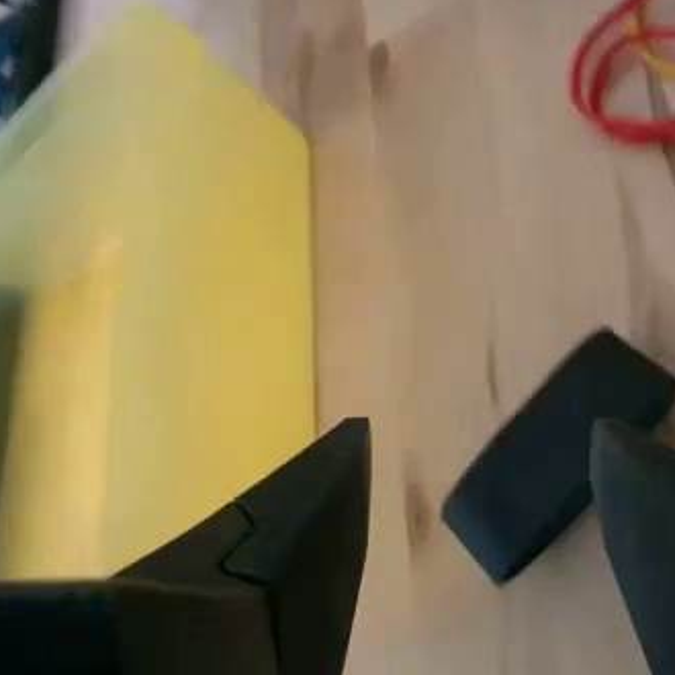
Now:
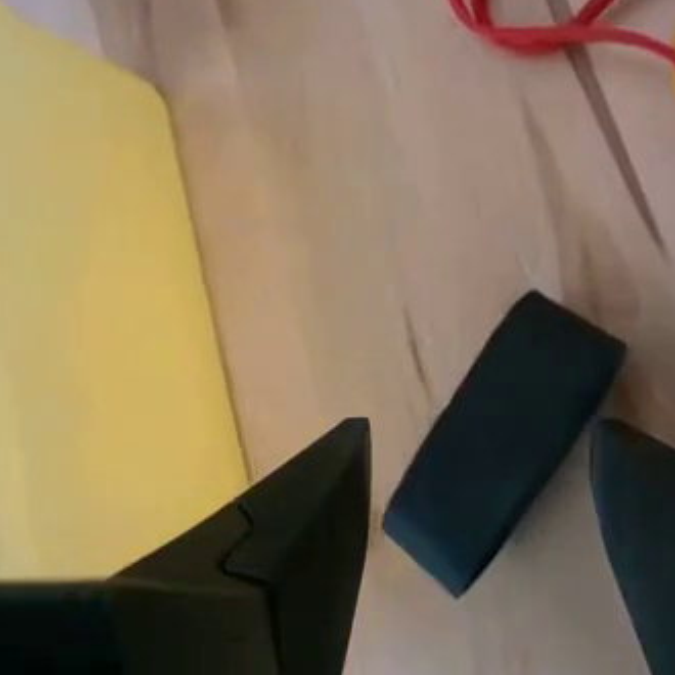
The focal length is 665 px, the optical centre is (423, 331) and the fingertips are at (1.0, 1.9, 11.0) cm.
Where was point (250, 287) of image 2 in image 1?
[352, 309]
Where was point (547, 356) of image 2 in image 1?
[607, 385]
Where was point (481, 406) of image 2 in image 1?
[542, 423]
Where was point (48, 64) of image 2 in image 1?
[231, 100]
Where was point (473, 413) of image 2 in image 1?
[534, 428]
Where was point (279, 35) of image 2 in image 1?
[418, 105]
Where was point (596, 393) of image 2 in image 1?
[647, 420]
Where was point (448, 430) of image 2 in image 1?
[508, 441]
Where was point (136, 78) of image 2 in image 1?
[290, 126]
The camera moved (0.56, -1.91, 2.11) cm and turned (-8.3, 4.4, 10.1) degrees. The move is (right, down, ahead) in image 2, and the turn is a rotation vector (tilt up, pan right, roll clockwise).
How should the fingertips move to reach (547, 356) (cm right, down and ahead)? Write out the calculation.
Same point in image 1: (607, 385)
Lens distortion: small
Corrected for the turn = (607, 385) rotated by (8.3, -4.4, -10.1) degrees = (552, 261)
Parallax in y = 261 - 356 = -95 px
Pixels from centre = 261 - 331 = -70 px
Depth = (focal length * move down - pixels from centre * move ahead) / parallax = (665 * (-1.91) - (-70) * 2.11) / (-95) = (-1270.15 - (-147.7)) / (-95) = -1122.45 / (-95) = 11.8 cm
Right of the camera = (x - centre x) * depth / focal length = (547 - 423) * 11.8 / 665 = 2.2 cm
Down from the camera = (y - centre y) * depth / focal length = (356 - 331) * 11.8 / 665 = 0.4 cm
From the fingertips = (right, down, depth) - fingertips = (2.2, 0.4, 11.8) - (1.0, 1.9, 11.0) = (1.2, -1.5, 0.8) cm
Between the fingers? maybe
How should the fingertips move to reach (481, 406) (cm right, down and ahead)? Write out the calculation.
Same point in image 1: (542, 423)
Lens distortion: small
Corrected for the turn = (542, 423) rotated by (8.3, -4.4, -10.1) degrees = (495, 309)
Parallax in y = 309 - 406 = -97 px
Pixels from centre = 309 - 331 = -22 px
Depth = (focal length * move down - pixels from centre * move ahead) / parallax = (665 * (-1.91) - (-22) * 2.11) / (-97) = (-1270.15 - (-46.42)) / (-97) = -1223.73 / (-97) = 12.6 cm
Right of the camera = (x - centre x) * depth / focal length = (481 - 423) * 12.6 / 665 = 1.1 cm
Down from the camera = (y - centre y) * depth / focal length = (406 - 331) * 12.6 / 665 = 1.4 cm
From the fingertips = (right, down, depth) - fingertips = (1.1, 1.4, 12.6) - (1.0, 1.9, 11.0) = (0.1, -0.5, 1.6) cm
Between the fingers? no
